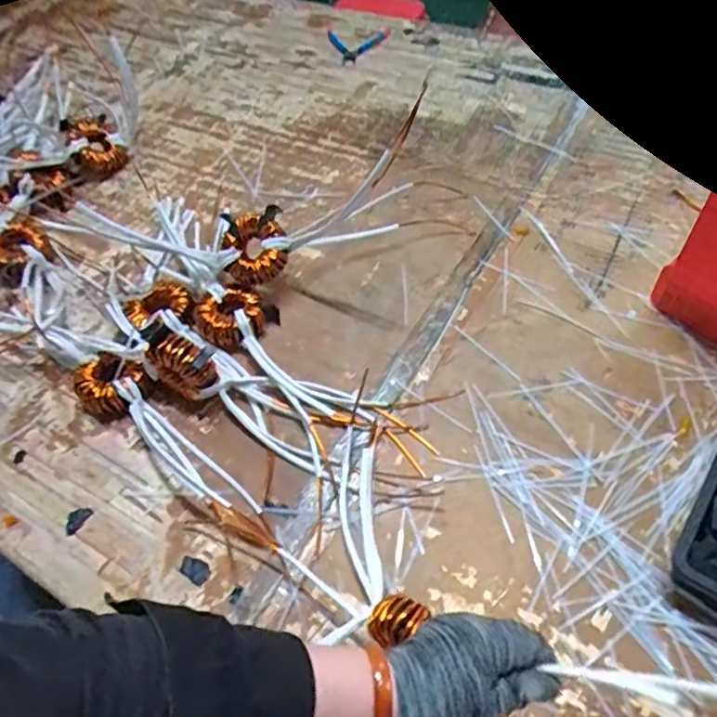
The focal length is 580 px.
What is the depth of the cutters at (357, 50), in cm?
117.9
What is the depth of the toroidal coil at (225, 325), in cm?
77.4
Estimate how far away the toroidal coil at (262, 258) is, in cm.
77.7
